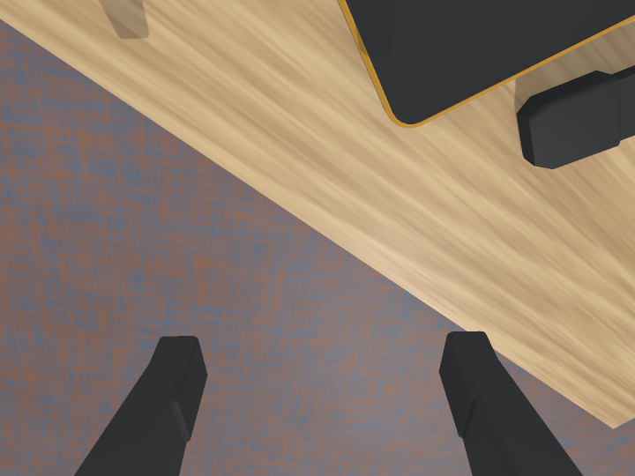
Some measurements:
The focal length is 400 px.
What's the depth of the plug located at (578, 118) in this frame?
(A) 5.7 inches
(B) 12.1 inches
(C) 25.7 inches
A
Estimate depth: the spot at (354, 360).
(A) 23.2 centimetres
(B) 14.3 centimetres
A
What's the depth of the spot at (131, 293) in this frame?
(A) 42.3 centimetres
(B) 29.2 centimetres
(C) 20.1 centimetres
C
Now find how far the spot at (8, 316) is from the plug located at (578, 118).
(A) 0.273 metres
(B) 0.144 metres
A
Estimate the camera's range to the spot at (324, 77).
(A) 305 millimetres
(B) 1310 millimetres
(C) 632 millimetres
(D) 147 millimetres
D
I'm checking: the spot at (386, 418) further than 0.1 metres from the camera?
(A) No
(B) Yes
B
